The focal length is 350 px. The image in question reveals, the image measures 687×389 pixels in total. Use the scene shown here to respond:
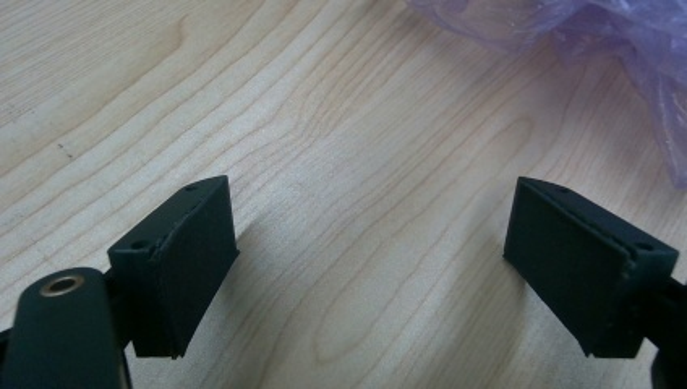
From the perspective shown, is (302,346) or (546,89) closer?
(302,346)

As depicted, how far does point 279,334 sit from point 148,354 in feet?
0.109

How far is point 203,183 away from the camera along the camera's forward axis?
0.083 meters

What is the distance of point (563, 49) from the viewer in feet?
0.453

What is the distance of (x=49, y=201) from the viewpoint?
109mm

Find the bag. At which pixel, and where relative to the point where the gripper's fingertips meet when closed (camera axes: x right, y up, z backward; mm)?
(614, 41), offset (93, 66, -18)

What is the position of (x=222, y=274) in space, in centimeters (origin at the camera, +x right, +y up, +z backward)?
(-3.1, -2.0, -9.0)

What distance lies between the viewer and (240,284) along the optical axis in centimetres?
9.8

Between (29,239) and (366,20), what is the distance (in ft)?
0.459

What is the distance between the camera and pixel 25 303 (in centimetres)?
5.6

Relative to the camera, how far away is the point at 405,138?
4.69 inches

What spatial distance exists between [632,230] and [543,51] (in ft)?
0.333

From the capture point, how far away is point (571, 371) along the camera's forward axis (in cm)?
8.8

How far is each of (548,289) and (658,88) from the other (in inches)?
3.86

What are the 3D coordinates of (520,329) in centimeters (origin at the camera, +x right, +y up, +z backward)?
(4.7, -3.6, -9.3)

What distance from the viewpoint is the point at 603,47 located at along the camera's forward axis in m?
0.135

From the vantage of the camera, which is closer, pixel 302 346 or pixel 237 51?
pixel 302 346

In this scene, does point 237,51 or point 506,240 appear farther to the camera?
point 237,51
